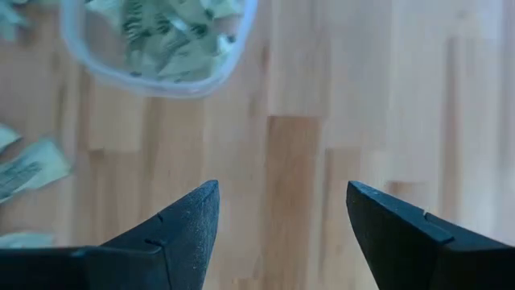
(1) Because of the container at 83,29, which side of the frame is the risky lane, left or right?
Solution: Left
(2) If x were measured leftward from the right edge, which of the pale green packet at 40,166 and the image centre would have the higher x, the object or the centre?
Solution: The object
